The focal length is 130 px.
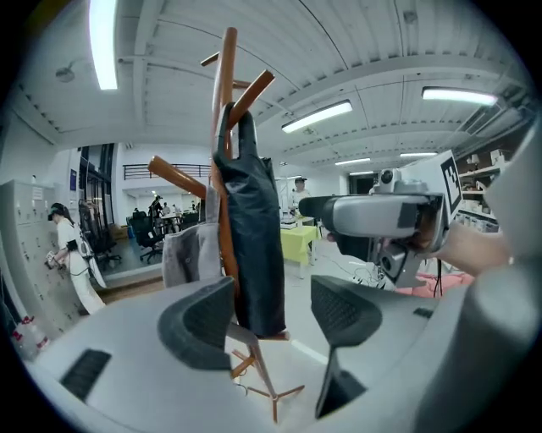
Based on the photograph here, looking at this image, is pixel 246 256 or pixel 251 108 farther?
pixel 251 108

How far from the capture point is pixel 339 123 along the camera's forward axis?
6.771 ft

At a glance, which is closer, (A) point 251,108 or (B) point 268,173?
(B) point 268,173

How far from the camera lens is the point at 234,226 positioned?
134 mm

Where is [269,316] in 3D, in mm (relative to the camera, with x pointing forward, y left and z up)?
(128, 1, -123)

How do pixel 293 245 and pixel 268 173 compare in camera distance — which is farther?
pixel 293 245

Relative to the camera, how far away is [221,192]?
0.14 metres

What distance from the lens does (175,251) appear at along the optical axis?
0.419 feet

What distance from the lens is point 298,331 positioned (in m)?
0.97

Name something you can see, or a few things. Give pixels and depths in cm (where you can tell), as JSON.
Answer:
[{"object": "coat rack", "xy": [225, 68]}, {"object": "dark umbrella", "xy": [254, 238], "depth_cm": 13.0}]

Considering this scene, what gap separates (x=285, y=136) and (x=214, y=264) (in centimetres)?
303.4

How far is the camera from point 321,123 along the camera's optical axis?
2085 millimetres

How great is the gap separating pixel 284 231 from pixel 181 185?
6.068 ft

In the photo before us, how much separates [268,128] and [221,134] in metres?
2.61

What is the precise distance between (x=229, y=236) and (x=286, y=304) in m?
1.59

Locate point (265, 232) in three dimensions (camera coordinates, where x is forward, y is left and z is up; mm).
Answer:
(132, 5, -19)

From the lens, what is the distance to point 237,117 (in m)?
0.14

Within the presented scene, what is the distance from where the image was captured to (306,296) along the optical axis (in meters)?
1.42
